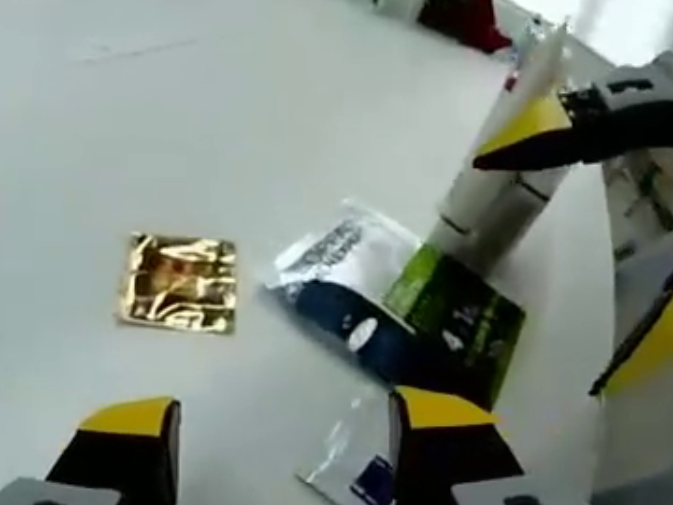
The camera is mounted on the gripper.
Prompt: Would a gripper nudging the white tube located at (494, 199) straight to the image's closest side edge push it left or right?
Response: right

Prompt: Quick one: tapping the white tube located at (494, 199) to move it farther from the gold sachet located at (180, 283). right or left side, as seen in the image?
Response: left

